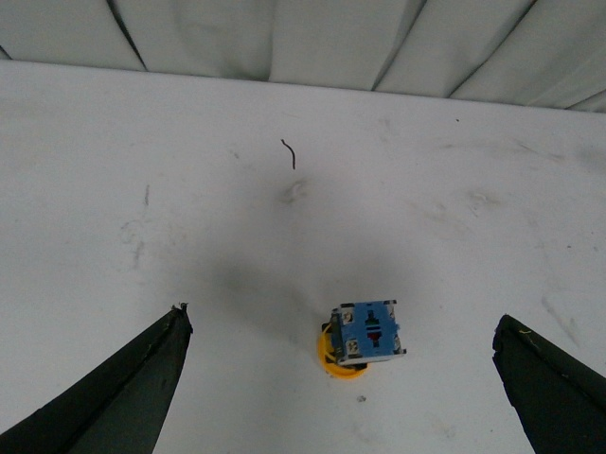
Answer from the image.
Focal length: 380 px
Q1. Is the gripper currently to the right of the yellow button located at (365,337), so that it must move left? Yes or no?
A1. No

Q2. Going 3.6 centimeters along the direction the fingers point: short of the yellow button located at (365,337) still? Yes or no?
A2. Yes

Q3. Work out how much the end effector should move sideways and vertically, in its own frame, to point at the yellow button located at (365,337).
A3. 2.4 centimeters to the right / 7.8 centimeters down

